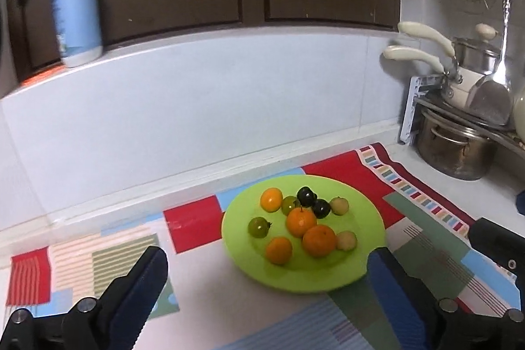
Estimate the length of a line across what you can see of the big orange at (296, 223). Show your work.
Physical span ≈ 3.8 cm
Endpoints: (288, 231), (311, 211)
Apparent span = √((311 − 288)² + (231 − 211)²) = 30 px
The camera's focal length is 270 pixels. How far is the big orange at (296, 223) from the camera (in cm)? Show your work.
Depth = focal length × physical span ÷ apparent span = 270 × 3.8 ÷ 30 = 34.2 cm
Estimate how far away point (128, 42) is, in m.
0.306
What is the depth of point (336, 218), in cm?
37.1
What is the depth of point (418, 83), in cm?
47.9
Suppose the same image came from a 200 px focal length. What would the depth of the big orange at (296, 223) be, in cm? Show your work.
Depth = focal length × physical span ÷ apparent span = 200 × 3.8 ÷ 30 = 25.3 cm
